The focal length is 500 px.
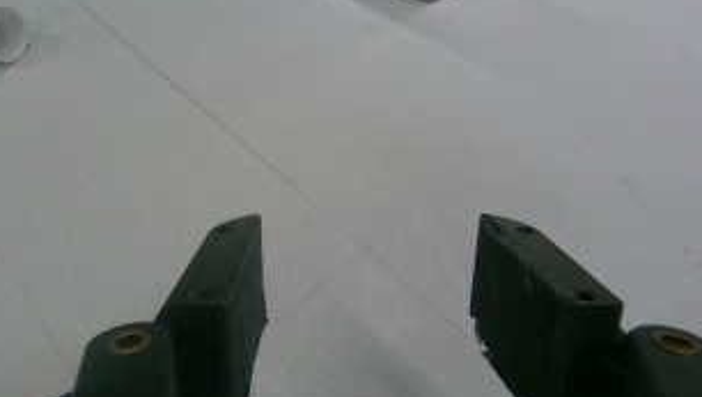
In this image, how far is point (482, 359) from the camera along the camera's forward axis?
14.4 centimetres

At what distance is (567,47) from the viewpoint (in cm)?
23.1

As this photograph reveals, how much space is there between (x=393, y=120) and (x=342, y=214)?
0.050 metres

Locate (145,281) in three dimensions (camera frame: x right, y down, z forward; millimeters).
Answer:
(-67, 27, 159)

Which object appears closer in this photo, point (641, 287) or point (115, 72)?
point (641, 287)

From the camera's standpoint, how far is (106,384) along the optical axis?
0.058 meters

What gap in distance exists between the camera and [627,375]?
0.223ft

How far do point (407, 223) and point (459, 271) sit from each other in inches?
0.96

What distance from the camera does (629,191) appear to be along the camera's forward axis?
0.182 metres

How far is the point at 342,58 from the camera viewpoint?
0.227m

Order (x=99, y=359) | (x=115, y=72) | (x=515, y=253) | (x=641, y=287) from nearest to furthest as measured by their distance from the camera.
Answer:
(x=99, y=359) → (x=515, y=253) → (x=641, y=287) → (x=115, y=72)

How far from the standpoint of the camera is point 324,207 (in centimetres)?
17.7

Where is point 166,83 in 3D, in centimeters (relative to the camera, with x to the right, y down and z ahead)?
(-8.1, -5.0, 21.7)

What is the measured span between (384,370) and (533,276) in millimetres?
75

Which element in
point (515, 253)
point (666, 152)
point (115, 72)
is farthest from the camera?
point (115, 72)

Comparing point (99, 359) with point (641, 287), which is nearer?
point (99, 359)

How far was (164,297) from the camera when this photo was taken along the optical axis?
15.5 cm

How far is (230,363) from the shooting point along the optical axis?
7.3 centimetres

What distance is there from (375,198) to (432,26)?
105mm

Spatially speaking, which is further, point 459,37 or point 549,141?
point 459,37

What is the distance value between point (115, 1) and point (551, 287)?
262 millimetres

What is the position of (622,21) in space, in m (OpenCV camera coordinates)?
(0.126, -0.082, 0.242)

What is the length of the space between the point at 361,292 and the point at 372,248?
0.016 m
